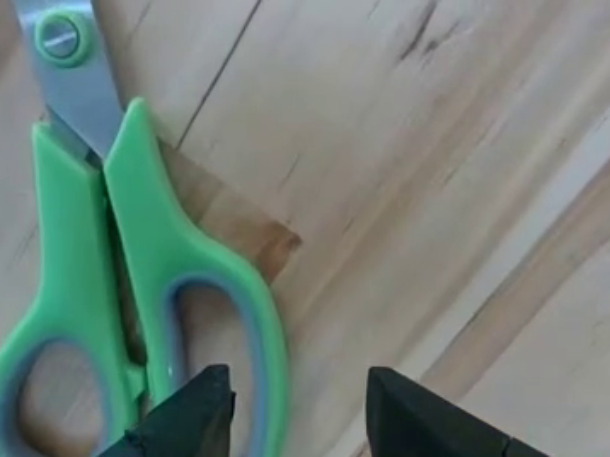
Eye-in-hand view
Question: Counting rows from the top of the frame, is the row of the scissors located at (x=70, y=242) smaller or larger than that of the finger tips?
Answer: Smaller.

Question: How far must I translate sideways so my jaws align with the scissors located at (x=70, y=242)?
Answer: Left 5.5 cm.

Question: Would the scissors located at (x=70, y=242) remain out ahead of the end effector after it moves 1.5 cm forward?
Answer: Yes.

